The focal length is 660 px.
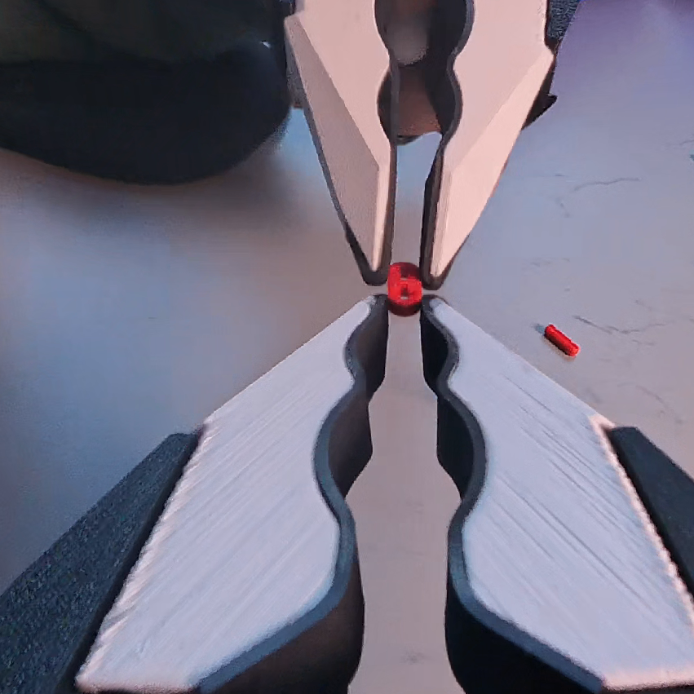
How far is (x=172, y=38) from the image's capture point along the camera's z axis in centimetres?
29.8

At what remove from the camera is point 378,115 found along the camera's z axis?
6.03 inches

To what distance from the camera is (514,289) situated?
0.878ft

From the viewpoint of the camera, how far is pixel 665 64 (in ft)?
1.380

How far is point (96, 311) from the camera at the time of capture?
9.62 inches

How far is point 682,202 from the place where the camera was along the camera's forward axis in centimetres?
31.7

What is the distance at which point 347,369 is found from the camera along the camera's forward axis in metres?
0.110

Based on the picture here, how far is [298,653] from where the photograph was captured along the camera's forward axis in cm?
6.7

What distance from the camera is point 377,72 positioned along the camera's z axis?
0.155m
